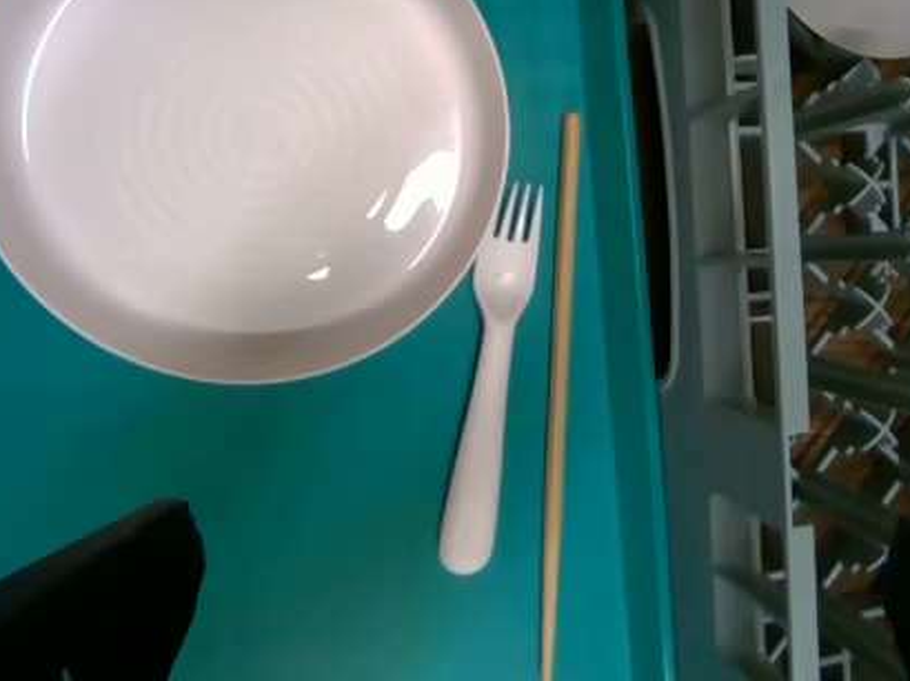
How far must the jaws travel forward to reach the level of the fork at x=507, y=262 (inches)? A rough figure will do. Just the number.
8
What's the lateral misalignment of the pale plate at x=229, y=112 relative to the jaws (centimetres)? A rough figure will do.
left by 12
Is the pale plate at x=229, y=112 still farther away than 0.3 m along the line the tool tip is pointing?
no
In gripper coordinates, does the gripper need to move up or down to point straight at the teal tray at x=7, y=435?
down
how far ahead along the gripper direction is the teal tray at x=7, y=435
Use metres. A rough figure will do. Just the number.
0.14
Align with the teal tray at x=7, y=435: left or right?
left
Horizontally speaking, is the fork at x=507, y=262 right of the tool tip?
no
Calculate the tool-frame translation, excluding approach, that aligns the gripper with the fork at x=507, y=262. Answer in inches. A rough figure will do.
left by 1, down by 2
